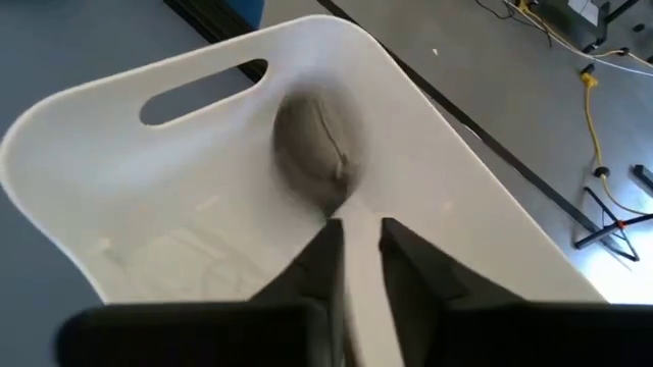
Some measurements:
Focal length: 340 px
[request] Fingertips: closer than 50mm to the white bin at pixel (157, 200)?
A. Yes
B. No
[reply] B
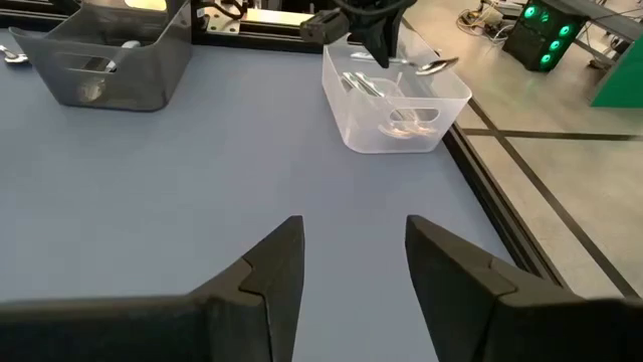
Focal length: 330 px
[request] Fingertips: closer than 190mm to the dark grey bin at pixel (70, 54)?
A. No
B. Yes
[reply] A
